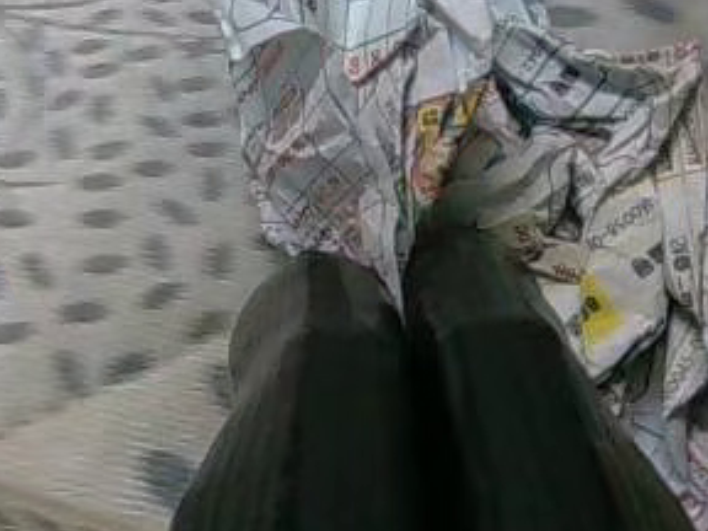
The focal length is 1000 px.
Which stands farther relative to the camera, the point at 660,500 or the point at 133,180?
the point at 133,180

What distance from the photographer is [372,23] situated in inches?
4.56

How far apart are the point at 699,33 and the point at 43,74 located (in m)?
0.088

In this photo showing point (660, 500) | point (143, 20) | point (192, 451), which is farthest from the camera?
point (143, 20)

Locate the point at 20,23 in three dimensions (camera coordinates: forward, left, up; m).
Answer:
(0.125, 0.043, 0.031)

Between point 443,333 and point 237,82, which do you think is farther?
point 237,82

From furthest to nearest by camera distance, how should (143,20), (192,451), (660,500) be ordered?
1. (143,20)
2. (192,451)
3. (660,500)

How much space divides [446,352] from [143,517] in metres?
0.033

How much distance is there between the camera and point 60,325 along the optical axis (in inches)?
4.03

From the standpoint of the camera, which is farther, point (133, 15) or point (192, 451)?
point (133, 15)

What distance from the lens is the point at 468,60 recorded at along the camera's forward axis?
0.366ft

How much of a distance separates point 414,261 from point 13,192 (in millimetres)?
46

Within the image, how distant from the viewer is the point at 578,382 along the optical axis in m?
0.079

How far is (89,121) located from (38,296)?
2.4cm

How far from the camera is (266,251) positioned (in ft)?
0.365

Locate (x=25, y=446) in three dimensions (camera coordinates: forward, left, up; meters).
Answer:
(0.095, 0.031, -0.017)

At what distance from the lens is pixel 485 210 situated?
116 millimetres

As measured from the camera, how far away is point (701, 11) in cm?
14.1

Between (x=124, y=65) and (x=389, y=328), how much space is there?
0.053 metres

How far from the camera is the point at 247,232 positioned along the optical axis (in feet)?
0.364

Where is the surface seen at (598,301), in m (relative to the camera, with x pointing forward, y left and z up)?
(0.109, -0.026, -0.004)

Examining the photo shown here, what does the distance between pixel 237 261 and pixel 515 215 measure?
0.033 m

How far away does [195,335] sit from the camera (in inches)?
4.06
